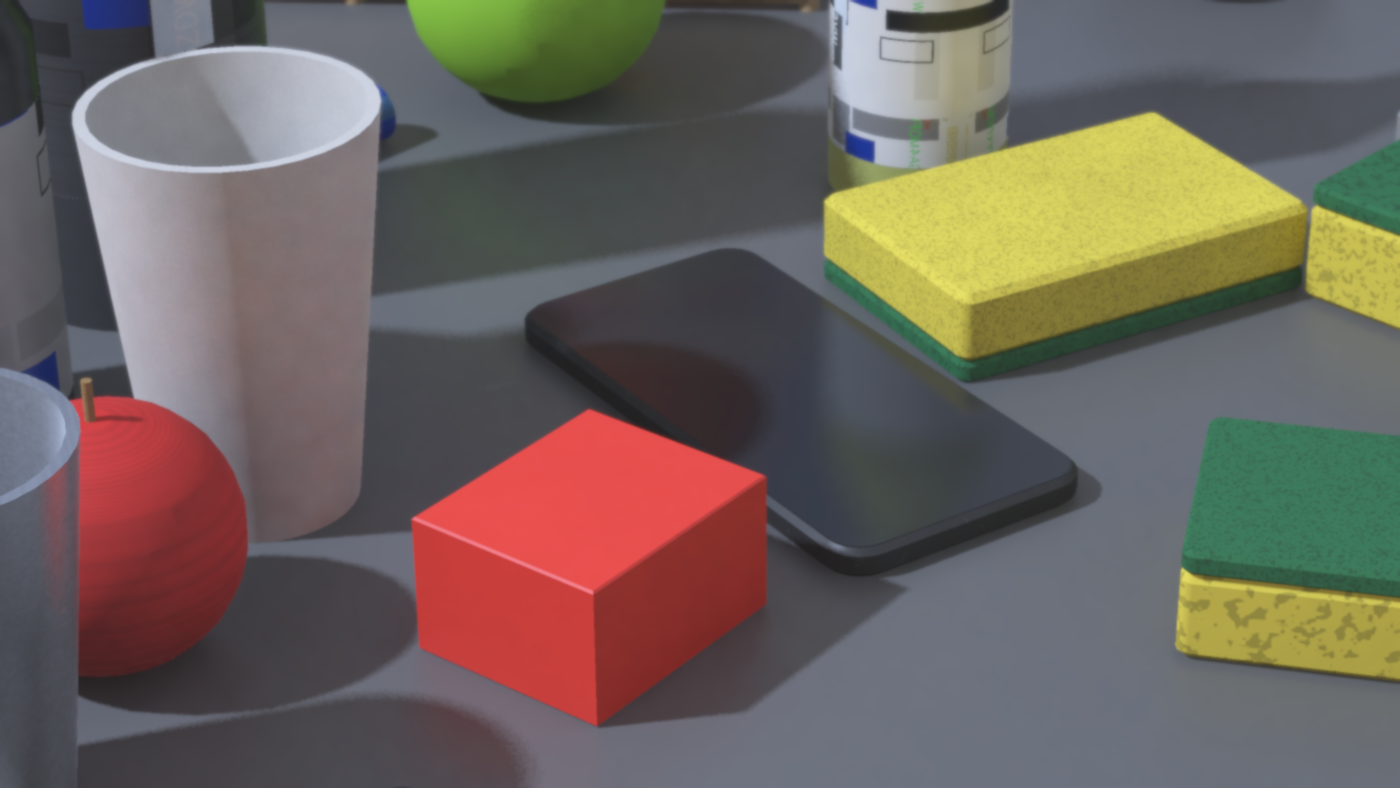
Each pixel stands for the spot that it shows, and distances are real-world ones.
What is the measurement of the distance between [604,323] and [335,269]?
0.129 m

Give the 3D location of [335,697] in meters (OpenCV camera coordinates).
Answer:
(-0.083, 0.069, 0.773)

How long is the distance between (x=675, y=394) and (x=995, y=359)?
0.088 meters

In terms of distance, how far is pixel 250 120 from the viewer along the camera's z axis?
840 millimetres

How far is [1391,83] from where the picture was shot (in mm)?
1070

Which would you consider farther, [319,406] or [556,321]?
[556,321]

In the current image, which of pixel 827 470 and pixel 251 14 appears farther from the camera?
pixel 251 14

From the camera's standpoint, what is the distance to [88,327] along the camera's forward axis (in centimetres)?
93.2

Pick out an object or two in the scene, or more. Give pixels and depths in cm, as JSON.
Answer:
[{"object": "sponge", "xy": [1062, 245], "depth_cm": 91.4}, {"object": "cup", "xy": [244, 260], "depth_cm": 78.6}]

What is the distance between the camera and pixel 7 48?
81.2 centimetres

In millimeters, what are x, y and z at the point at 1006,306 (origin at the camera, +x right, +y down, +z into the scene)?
(81, -23, 895)

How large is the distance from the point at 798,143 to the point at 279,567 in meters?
0.277

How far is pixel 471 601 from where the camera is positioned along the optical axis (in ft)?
2.531

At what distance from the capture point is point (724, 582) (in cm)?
78.7

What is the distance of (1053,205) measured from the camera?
935 mm

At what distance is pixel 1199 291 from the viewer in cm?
92.7

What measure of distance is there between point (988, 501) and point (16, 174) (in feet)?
0.824

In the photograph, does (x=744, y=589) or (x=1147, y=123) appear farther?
(x=1147, y=123)
